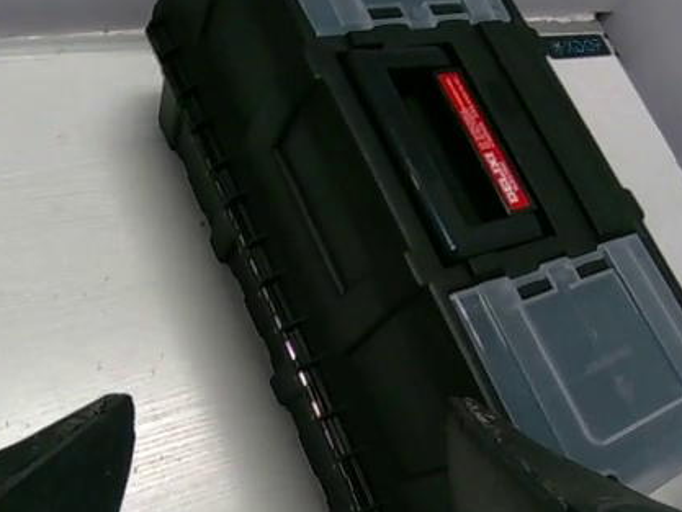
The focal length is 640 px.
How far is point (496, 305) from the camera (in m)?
0.301
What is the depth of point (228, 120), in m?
0.384
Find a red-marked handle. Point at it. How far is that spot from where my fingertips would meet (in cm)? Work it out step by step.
Where the fingertips would meet: at (286, 412), depth ≈ 14.9 cm
Red-marked handle: at (478, 141), depth ≈ 33.8 cm
Ahead = object depth - fingertip depth = 33.8 - 14.9 = 18.9 cm
Right of the fingertips ≈ 9.4 cm
Down from the fingertips ≈ -12.2 cm
Distance = √(ahead² + right² + down²) = √(18.9² + 9.4² + (-12.2)²) = 24.4 cm
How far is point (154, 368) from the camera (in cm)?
44.8
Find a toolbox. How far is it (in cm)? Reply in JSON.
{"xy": [339, 269], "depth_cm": 33.4}
